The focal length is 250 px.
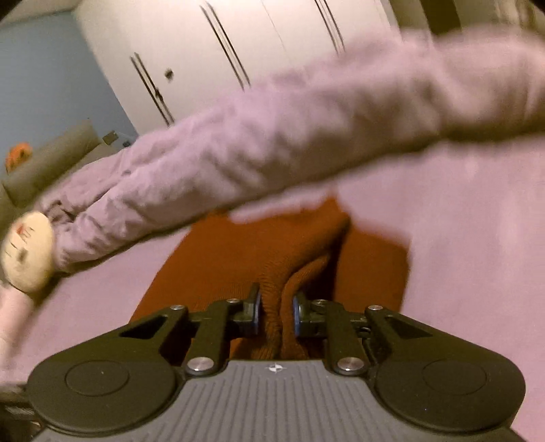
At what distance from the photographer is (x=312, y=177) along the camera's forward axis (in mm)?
375

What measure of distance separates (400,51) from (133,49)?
2.342 meters

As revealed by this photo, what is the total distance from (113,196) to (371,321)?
0.570 m

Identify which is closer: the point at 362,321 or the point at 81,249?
the point at 362,321

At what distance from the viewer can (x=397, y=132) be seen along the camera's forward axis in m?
0.300

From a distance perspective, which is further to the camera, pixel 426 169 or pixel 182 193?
pixel 182 193

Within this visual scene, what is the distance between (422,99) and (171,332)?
0.357m

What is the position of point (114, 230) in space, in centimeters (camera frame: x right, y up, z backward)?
(-36.3, 0.1, -49.0)

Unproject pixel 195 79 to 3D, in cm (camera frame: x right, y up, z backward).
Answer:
(-66.9, 125.3, -176.2)

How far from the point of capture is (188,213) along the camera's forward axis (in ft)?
1.465

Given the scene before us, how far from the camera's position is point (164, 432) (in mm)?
33

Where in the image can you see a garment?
[238,258]

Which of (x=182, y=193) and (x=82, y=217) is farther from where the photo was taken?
(x=82, y=217)

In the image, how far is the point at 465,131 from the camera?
0.876 feet

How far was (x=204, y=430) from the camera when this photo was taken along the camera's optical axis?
0.036 meters

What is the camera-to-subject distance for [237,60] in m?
1.636

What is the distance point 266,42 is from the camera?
4.983ft

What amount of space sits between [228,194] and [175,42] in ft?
6.582
